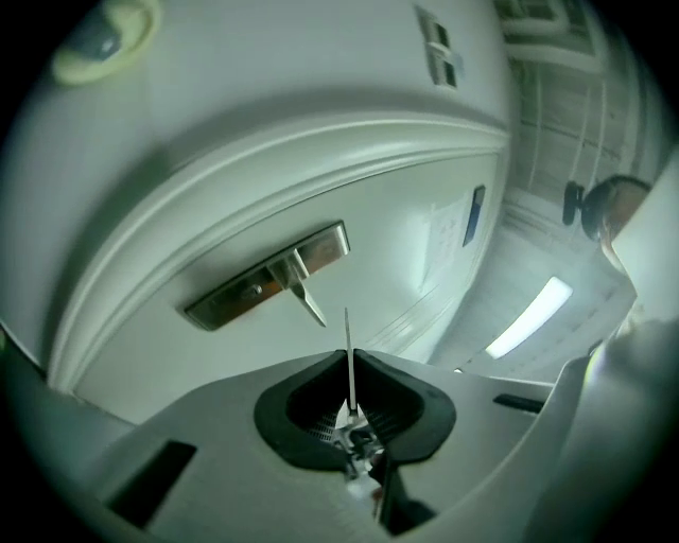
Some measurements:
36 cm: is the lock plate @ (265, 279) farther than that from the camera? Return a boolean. false
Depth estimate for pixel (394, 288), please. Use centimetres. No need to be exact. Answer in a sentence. The distance between the camera and pixel (394, 288) comes out to 52 cm.
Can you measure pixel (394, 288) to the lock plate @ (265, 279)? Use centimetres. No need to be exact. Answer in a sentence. The real-world distance between pixel (394, 288) and the lock plate @ (265, 279) is approximately 40 cm.
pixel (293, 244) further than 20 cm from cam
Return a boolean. true
